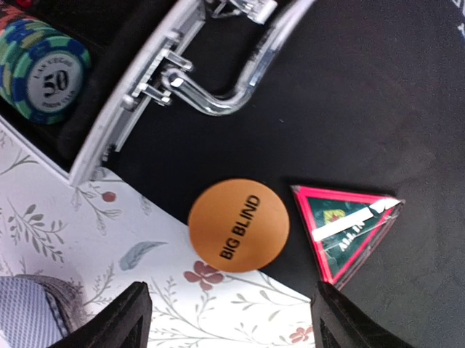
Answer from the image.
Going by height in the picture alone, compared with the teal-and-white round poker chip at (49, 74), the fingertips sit lower.
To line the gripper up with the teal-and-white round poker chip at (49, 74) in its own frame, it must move 9 cm up.
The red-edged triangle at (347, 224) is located 7 cm from the end effector's fingertips.
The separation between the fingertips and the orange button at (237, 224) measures 3 cm.
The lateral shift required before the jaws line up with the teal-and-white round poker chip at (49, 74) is 8 cm left.
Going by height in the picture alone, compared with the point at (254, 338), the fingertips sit higher.
